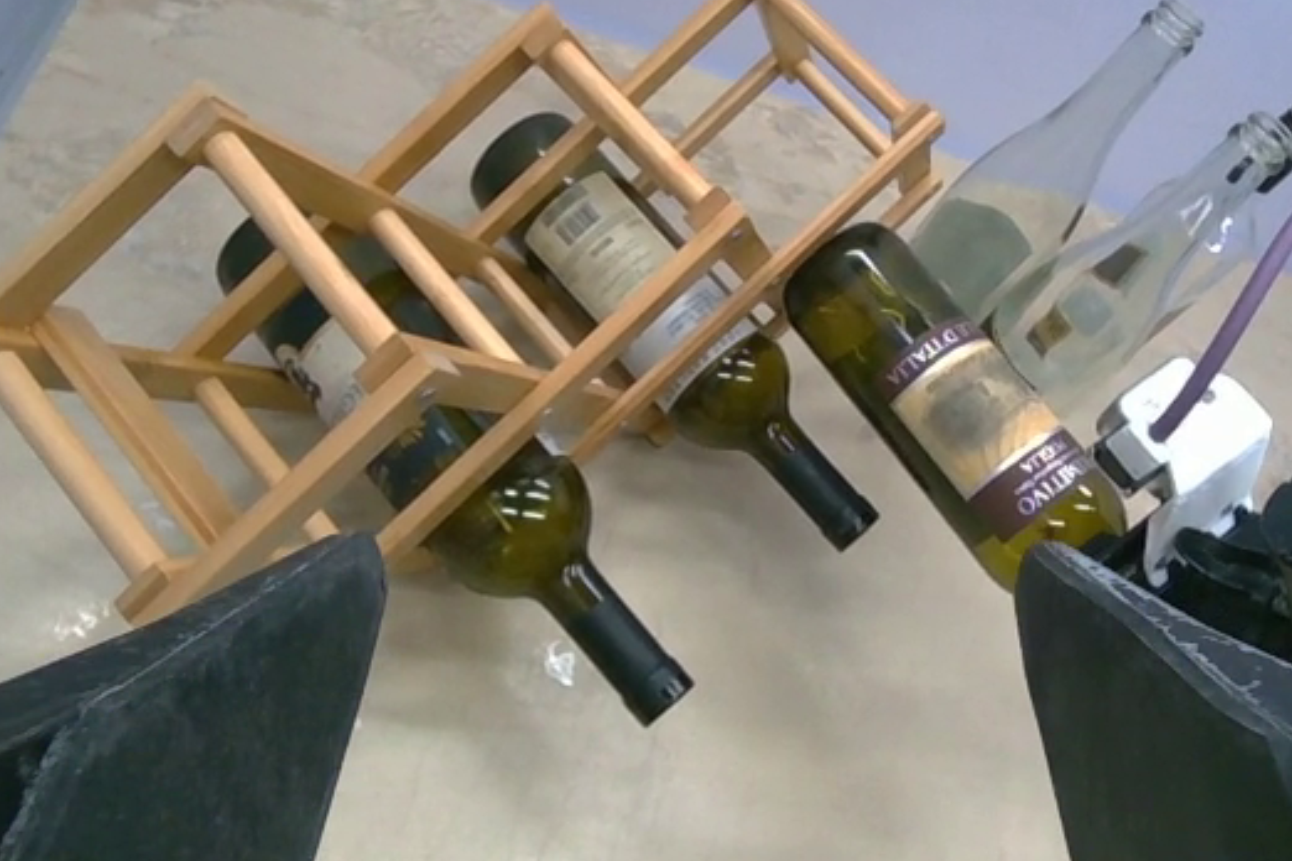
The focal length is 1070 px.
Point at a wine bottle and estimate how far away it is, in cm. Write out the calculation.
Position in the image: (981, 444)
Edge pixels: (895, 449), (1005, 361)
Size in pixels = √((1005 − 895)² + (449 − 361)²) = 141 px
True size ≈ 6.8 cm
Depth = focal length × true size ÷ size in pixels = 1070 × 6.8 ÷ 141 = 51.6 cm
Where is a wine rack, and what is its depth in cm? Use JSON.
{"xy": [18, 345], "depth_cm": 35.4}
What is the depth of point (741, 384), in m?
0.56
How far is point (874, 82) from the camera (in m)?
0.53
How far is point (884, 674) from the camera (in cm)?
62.1
